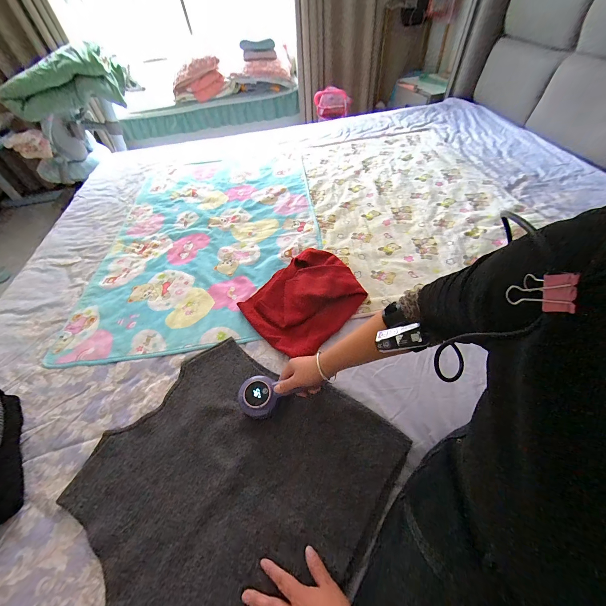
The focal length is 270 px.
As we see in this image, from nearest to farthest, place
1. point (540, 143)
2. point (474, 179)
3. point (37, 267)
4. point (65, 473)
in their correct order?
point (65, 473) < point (37, 267) < point (474, 179) < point (540, 143)

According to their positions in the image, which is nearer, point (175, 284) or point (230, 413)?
point (230, 413)

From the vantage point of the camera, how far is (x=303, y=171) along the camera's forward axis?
1268 mm

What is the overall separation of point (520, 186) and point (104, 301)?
5.074 feet

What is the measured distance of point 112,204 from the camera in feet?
4.00

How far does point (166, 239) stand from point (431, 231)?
950 millimetres

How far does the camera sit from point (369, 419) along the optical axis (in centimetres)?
52.4

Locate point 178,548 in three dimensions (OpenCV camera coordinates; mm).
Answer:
(-196, 385, 423)

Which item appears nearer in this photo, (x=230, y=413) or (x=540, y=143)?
(x=230, y=413)

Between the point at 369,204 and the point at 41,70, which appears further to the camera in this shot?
the point at 41,70

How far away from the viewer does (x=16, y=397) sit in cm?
60.8

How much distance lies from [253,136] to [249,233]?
0.86 metres

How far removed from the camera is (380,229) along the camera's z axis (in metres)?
0.95

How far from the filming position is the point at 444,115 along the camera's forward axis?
1570 mm

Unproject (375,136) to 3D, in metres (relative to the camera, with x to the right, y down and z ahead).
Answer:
(0.398, -0.920, 1.486)

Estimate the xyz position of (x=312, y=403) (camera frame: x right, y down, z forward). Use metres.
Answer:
(0.020, 0.201, 0.541)

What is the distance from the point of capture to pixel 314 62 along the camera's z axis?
7.229 feet

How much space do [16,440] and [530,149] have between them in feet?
6.60

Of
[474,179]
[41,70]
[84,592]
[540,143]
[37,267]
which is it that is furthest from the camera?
[41,70]

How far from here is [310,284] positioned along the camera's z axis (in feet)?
2.35

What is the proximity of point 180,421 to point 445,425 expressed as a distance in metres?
0.53

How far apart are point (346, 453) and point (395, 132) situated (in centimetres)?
163.7

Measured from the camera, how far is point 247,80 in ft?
7.25
